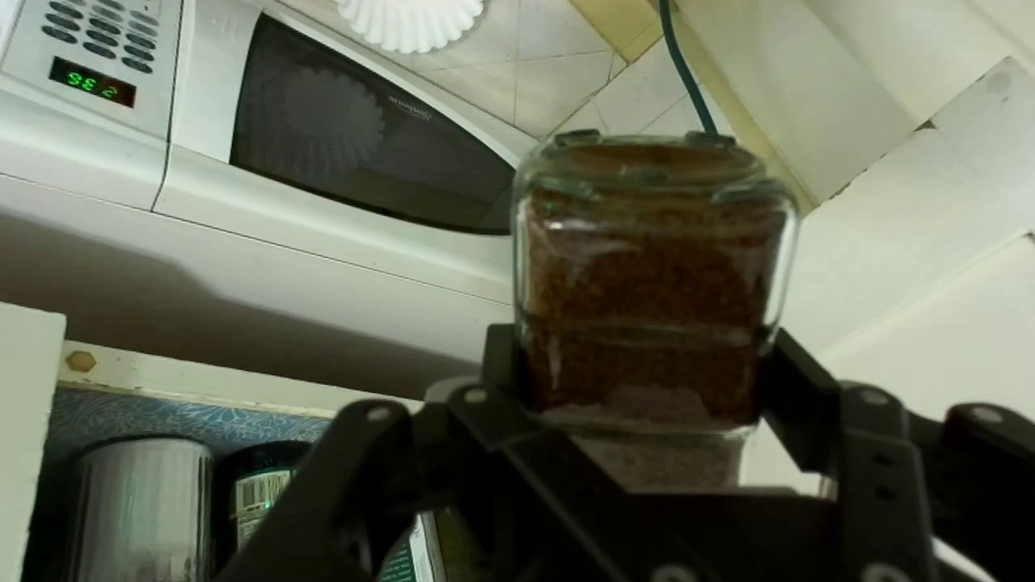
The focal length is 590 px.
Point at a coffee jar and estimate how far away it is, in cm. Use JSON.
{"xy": [656, 219], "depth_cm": 12.1}
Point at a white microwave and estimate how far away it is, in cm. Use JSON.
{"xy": [203, 111], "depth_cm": 35.8}
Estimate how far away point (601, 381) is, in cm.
13.5
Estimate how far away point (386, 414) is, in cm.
11.2
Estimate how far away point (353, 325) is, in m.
0.483
